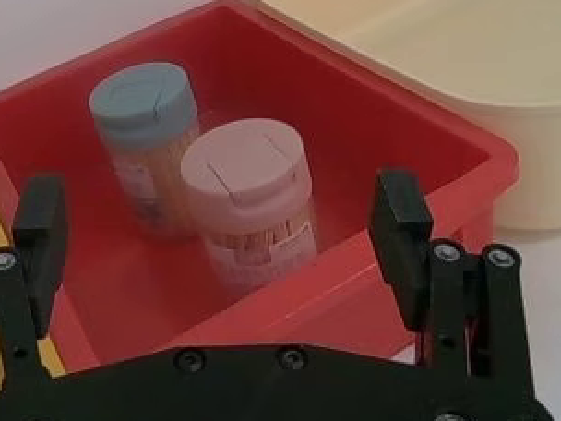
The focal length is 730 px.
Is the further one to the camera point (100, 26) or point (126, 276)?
point (100, 26)

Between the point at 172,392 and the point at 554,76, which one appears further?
the point at 554,76

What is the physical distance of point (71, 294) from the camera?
1.127 ft

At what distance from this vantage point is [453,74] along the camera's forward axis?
44.4 cm

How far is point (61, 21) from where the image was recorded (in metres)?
0.41

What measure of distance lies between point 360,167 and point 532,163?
0.08m

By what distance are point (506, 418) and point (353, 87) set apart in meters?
0.22

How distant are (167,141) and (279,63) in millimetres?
92

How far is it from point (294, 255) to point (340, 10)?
9.92 inches

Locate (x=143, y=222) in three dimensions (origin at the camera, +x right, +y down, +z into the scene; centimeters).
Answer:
(-6.8, 0.6, 35.7)

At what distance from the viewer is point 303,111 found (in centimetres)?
37.5

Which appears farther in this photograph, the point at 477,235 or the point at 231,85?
the point at 231,85

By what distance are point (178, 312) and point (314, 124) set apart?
11.7 centimetres

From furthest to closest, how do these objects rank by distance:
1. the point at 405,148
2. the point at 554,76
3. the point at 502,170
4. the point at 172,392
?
1. the point at 554,76
2. the point at 405,148
3. the point at 502,170
4. the point at 172,392

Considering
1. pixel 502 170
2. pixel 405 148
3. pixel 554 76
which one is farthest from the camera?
pixel 554 76

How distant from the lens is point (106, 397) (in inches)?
4.47

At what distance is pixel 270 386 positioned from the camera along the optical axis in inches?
4.60

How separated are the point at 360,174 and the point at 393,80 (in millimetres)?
54

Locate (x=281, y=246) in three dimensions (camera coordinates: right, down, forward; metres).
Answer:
(0.000, 0.012, 0.272)

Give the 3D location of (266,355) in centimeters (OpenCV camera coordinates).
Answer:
(-0.2, 2.3, 12.2)

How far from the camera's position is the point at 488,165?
0.847 feet

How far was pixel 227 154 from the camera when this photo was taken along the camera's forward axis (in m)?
0.27

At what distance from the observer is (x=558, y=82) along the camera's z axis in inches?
16.44
